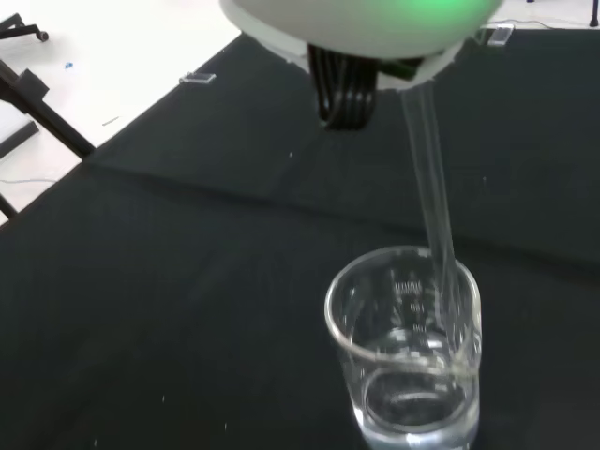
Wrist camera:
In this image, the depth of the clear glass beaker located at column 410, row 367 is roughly 0.23 metres.
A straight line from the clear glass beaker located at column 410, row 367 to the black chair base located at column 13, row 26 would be 3.79 metres long.
